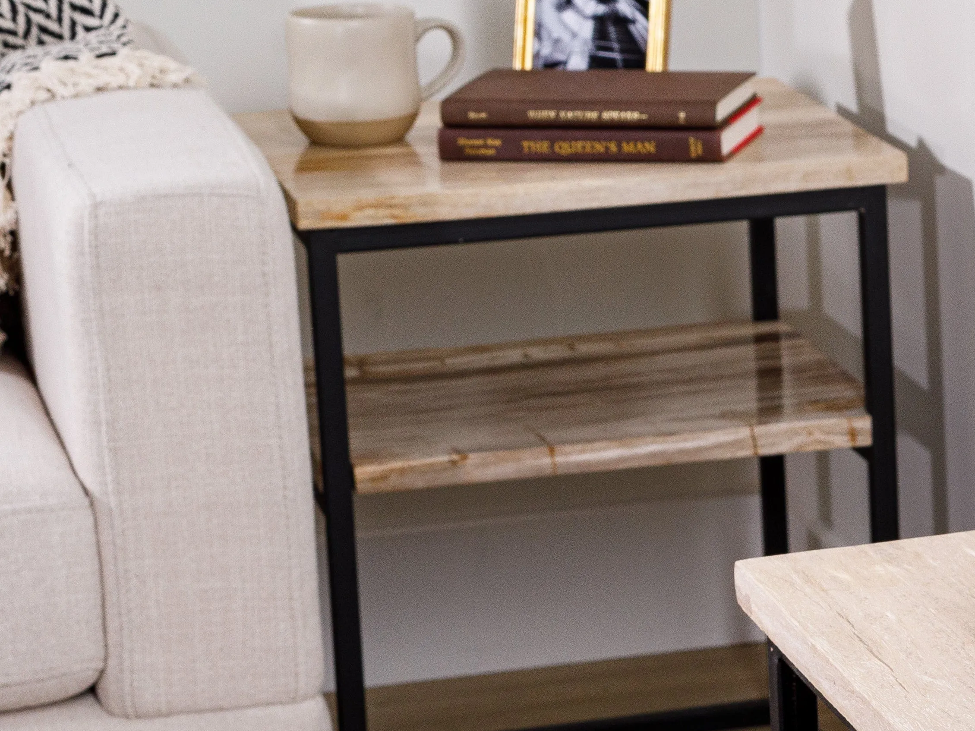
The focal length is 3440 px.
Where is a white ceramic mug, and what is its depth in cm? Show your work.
Location: (360, 71)
Edge pixels: (287, 92), (461, 42)
Size in pixels = √((461 - 287)² + (92 - 42)²) = 181 px
True size ≈ 12.2 cm
Depth = focal length · true size / size in pixels = 3440 · 12.2 / 181 = 231.9 cm
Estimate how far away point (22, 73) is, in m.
2.20
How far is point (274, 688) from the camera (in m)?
2.02
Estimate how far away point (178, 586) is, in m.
1.98
